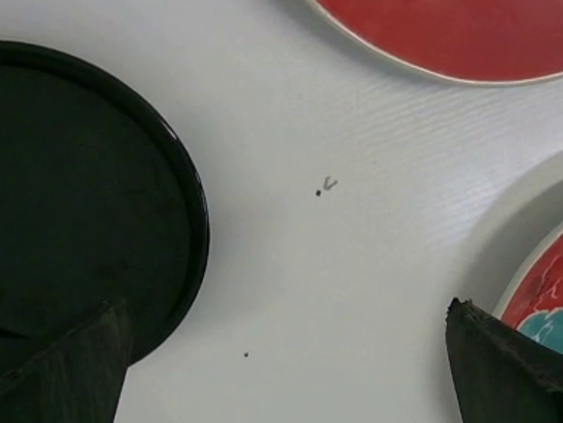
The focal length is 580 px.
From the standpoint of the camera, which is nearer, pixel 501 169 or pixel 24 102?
pixel 24 102

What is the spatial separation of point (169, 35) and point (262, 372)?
0.167 m

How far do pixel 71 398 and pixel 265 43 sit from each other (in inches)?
6.73

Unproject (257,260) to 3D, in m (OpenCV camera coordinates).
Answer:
(-0.011, 0.024, 0.274)

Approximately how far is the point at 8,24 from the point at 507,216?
236 millimetres

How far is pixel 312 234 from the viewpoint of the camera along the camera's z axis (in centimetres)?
27.3

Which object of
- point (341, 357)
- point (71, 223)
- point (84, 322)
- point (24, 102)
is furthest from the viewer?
point (341, 357)

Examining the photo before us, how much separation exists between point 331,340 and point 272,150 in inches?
4.08

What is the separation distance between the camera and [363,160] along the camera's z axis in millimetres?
264

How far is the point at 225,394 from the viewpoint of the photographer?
296mm

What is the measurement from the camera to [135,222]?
0.247m

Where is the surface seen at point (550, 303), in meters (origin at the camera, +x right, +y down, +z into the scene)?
(0.137, 0.047, 0.284)

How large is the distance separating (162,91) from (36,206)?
7.0 cm

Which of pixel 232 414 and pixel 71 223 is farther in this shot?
pixel 232 414

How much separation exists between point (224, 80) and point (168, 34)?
0.028 m

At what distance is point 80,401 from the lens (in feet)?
0.386

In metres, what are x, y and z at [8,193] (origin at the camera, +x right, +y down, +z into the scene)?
(-0.110, -0.007, 0.239)

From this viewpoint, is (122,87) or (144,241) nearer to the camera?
(122,87)

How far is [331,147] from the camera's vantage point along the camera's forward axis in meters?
0.260

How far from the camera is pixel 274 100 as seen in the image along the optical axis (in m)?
0.251

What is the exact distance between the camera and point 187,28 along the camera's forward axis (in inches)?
9.35

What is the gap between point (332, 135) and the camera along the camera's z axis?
0.259 meters

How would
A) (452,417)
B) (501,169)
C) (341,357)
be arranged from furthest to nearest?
(452,417) → (341,357) → (501,169)
